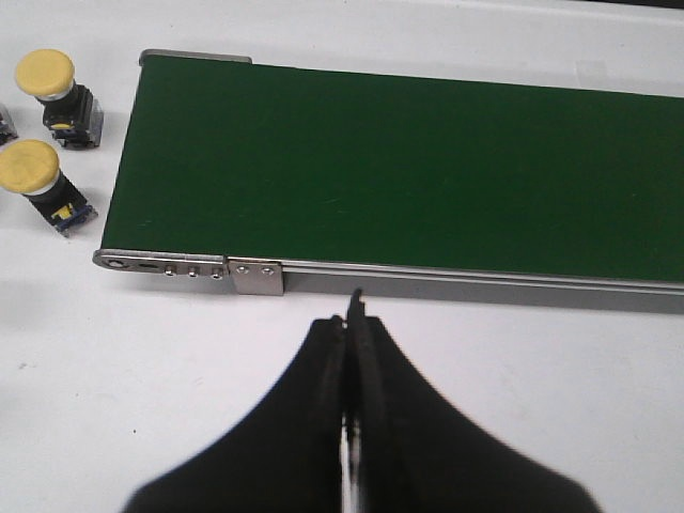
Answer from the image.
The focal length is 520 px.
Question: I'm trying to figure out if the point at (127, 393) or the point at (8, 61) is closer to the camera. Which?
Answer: the point at (127, 393)

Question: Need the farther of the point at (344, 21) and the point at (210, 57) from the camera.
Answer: the point at (344, 21)

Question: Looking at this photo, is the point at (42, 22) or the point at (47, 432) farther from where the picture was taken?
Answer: the point at (42, 22)

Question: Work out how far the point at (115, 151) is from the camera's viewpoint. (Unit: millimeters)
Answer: 425 millimeters

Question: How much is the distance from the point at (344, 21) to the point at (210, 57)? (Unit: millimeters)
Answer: 168 millimeters

